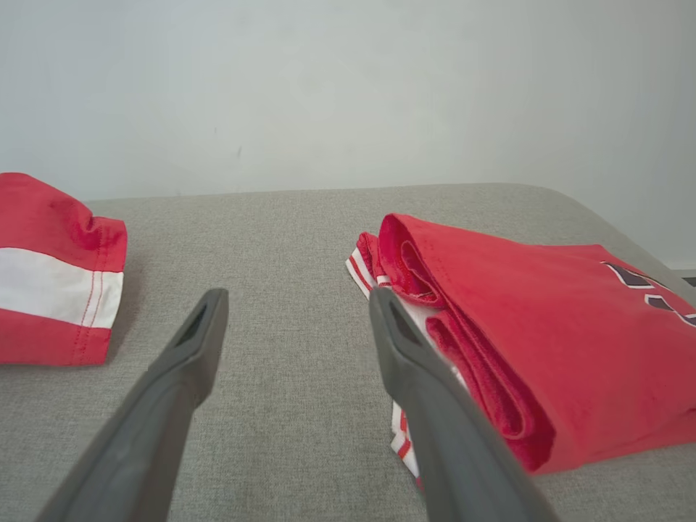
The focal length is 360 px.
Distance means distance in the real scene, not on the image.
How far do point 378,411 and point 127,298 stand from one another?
0.624 feet

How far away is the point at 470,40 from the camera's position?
0.503 m

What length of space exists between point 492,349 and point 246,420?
0.422ft

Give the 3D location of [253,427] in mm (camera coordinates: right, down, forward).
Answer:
(-49, 86, 179)

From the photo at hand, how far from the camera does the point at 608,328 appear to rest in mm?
198

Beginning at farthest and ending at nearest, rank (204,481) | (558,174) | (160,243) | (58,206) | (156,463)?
(558,174), (160,243), (58,206), (204,481), (156,463)

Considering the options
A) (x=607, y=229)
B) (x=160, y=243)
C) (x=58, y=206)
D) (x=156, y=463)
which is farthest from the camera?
(x=607, y=229)

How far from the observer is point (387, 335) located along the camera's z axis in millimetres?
91

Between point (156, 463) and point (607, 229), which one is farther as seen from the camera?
point (607, 229)

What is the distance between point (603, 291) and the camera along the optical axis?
0.739ft

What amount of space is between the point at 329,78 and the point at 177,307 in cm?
41.0

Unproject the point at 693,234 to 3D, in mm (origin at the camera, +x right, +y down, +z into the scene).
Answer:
(681, -52, 745)

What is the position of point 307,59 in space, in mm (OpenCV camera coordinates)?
(-57, -282, 490)

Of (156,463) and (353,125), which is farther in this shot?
(353,125)

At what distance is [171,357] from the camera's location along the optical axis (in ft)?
0.249

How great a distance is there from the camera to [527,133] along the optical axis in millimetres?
588

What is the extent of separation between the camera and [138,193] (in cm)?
56.7

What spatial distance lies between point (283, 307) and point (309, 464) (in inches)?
4.03

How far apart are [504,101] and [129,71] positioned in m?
0.552

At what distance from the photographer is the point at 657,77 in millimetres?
560

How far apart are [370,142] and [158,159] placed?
34.0 centimetres

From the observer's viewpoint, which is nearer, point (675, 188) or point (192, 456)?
point (192, 456)

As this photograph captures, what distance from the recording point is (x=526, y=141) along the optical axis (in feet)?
1.952
